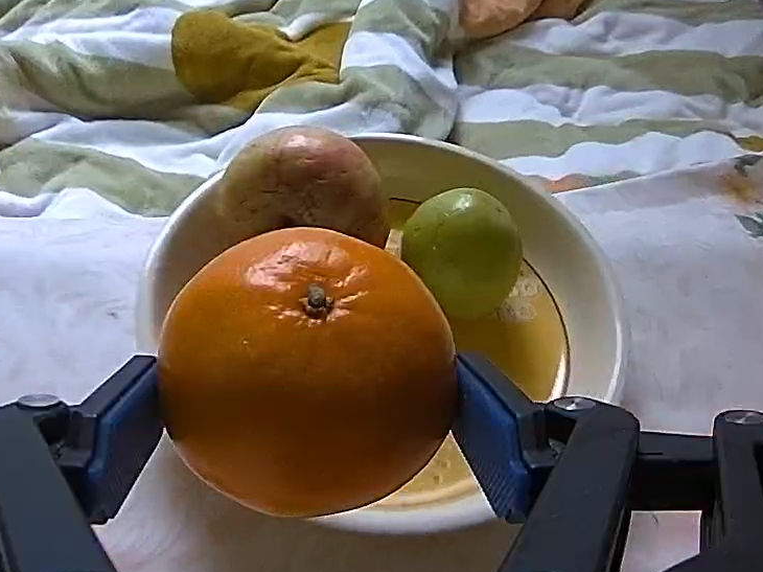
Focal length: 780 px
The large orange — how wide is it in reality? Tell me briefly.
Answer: I'd say 0.049 m.
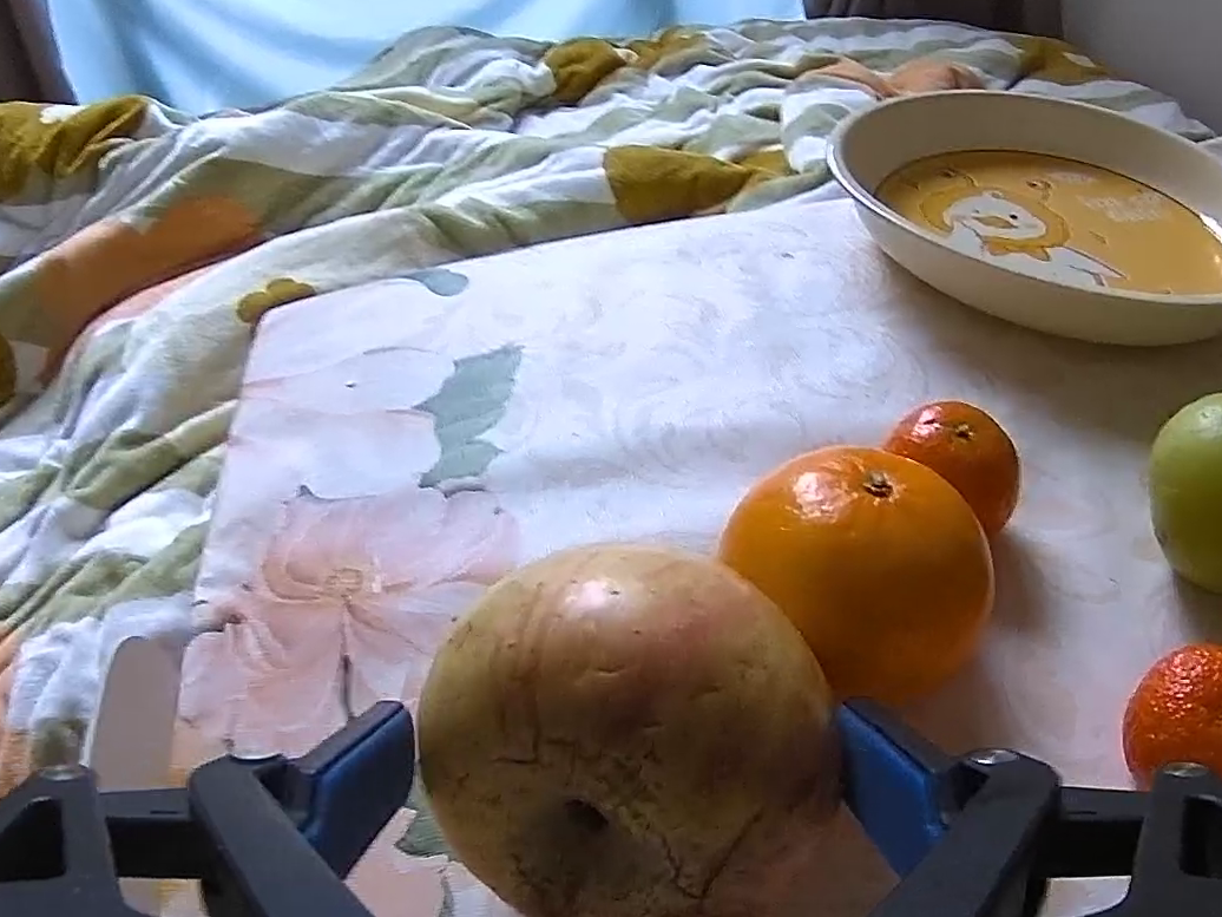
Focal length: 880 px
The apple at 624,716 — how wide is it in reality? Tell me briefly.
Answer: I'd say 0.061 m.
